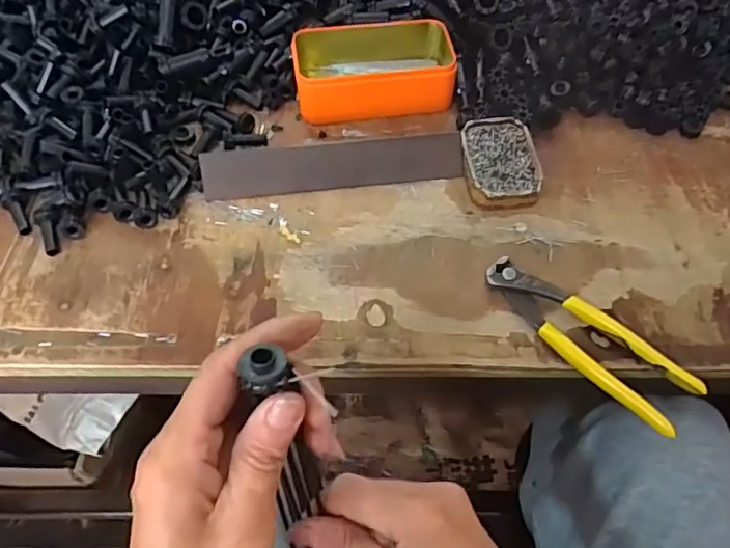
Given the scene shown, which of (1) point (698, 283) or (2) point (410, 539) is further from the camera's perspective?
(1) point (698, 283)

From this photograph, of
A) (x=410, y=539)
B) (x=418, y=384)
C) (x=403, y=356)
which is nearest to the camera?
(x=410, y=539)

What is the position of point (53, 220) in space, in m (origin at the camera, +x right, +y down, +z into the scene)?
(-0.240, -0.041, 0.467)

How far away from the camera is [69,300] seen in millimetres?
441

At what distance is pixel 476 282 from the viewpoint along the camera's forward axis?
1.466 ft

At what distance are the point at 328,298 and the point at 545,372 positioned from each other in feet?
0.550

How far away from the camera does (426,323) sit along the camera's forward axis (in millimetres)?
432

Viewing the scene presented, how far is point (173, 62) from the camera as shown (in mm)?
530

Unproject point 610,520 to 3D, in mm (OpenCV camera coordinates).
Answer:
(180, 181, 420)

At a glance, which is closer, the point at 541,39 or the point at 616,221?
the point at 616,221

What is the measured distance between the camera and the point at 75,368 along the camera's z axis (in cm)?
41.9

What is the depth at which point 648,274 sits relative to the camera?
1.457 ft

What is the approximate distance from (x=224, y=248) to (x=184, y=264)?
0.032m

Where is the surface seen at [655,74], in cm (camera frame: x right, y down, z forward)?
(26.9, -18.4, 52.6)

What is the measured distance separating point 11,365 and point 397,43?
0.417 metres

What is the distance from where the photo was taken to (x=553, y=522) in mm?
497

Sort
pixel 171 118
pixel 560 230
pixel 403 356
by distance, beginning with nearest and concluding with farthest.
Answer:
pixel 403 356 → pixel 560 230 → pixel 171 118

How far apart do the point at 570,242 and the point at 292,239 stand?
0.224 metres

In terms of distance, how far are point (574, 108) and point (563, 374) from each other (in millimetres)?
269

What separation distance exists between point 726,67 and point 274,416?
56.1 cm

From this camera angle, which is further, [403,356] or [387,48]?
[387,48]

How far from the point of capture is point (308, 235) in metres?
0.473

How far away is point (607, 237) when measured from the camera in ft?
1.524
